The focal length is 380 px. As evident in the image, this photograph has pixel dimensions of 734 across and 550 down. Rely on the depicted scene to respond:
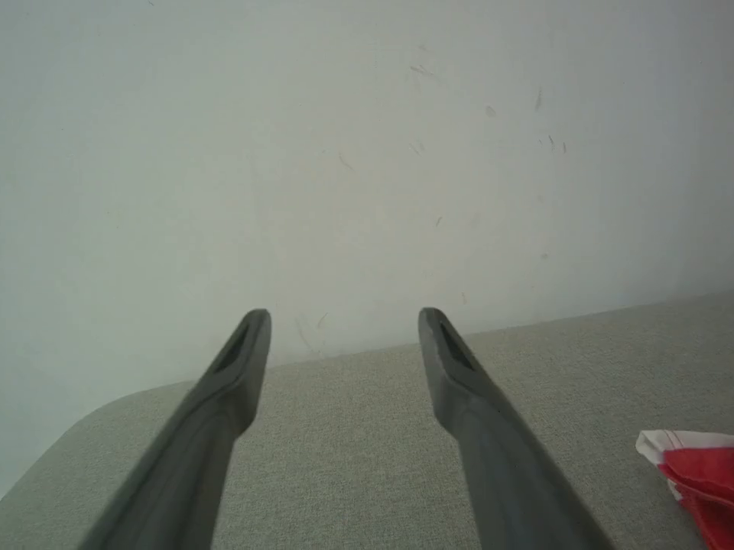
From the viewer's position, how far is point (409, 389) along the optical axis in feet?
1.212

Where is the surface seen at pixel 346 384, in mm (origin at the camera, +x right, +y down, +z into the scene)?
(-22, 117, 401)

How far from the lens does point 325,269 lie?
567mm

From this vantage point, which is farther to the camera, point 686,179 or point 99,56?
point 686,179

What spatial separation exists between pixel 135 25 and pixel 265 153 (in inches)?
8.69

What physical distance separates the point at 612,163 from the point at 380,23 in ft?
1.206

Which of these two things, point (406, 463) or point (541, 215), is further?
point (541, 215)

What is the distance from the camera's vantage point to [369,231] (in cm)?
54.7

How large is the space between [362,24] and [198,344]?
0.527 meters

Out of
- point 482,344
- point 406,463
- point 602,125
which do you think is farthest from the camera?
point 602,125

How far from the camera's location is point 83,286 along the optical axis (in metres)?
0.566

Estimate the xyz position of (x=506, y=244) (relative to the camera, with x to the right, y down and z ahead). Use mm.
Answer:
(207, -44, 560)

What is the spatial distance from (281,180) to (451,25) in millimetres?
293

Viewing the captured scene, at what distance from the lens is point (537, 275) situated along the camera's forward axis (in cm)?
58.0

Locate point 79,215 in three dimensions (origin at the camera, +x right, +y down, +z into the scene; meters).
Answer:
(-0.419, -0.087, 0.526)

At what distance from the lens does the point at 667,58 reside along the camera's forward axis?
0.472 meters

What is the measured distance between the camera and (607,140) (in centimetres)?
50.9

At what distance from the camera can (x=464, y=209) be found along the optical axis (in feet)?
1.768

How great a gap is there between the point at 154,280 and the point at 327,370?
1.059ft

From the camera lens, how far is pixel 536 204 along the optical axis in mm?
539

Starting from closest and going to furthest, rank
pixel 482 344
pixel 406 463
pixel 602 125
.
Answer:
1. pixel 406 463
2. pixel 482 344
3. pixel 602 125

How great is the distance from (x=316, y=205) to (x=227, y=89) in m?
0.189

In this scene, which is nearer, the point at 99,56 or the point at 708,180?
the point at 99,56
